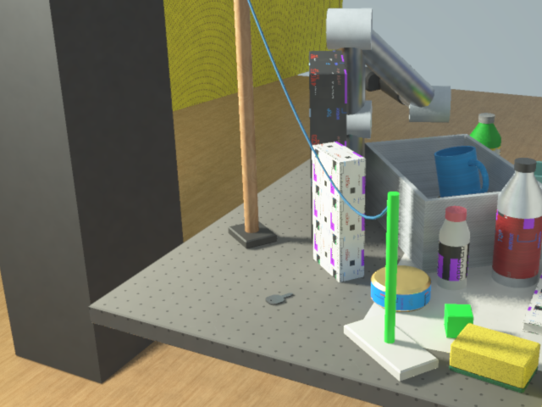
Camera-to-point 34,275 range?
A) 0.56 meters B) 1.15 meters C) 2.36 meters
C
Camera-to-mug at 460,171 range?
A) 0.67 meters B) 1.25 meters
B
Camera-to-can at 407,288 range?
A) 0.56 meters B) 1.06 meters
B
